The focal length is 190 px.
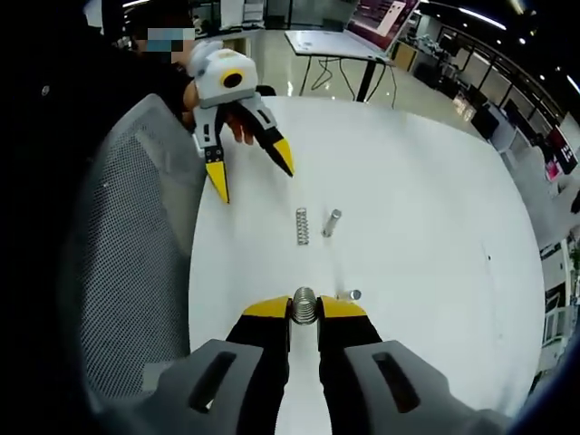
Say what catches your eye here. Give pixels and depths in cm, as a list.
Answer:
- spring (304, 304): 11.1 cm

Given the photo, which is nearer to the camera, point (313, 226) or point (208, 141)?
point (208, 141)

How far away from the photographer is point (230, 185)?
0.304 meters

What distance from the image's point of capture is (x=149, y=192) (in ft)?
0.720

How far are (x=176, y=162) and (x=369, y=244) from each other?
345 mm

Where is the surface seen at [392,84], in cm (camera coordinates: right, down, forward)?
(162.6, -222.9, 241.2)

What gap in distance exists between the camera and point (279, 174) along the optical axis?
319mm

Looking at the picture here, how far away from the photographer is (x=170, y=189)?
266 millimetres

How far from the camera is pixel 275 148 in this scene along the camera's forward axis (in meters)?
0.227

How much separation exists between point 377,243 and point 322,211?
0.097 m

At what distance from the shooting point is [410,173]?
0.347m

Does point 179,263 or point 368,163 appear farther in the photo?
point 368,163

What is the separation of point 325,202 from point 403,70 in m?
5.107

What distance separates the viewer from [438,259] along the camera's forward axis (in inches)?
10.22

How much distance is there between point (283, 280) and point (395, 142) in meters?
0.392

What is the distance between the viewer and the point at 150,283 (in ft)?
0.616

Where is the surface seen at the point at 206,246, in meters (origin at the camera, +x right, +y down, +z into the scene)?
(-0.132, 0.044, 0.254)

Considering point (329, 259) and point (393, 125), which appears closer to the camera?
point (329, 259)
